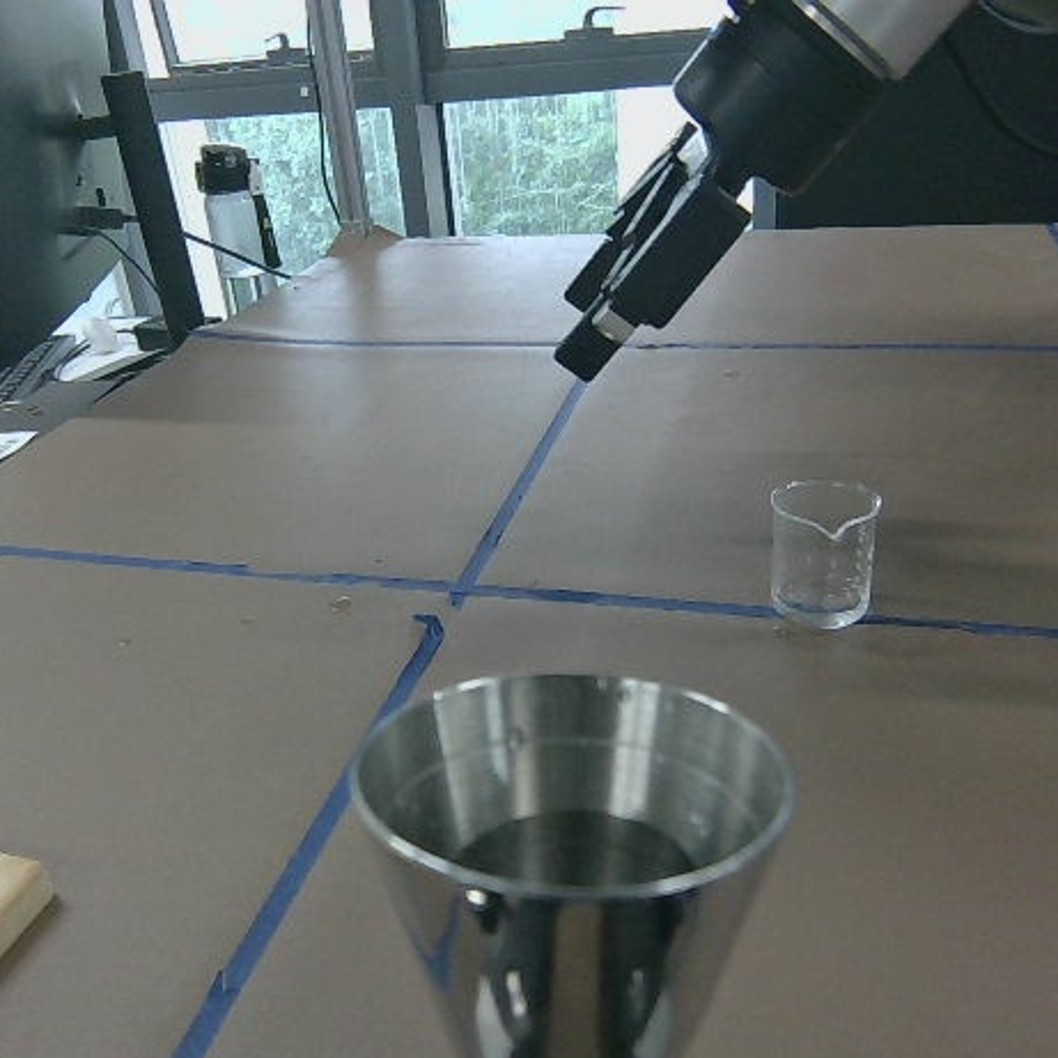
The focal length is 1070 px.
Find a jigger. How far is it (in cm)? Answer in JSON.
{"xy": [574, 831], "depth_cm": 20.4}
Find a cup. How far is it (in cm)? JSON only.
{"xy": [825, 529], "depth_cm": 52.1}
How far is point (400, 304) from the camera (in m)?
1.08
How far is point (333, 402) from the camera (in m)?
0.84
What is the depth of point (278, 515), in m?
0.68
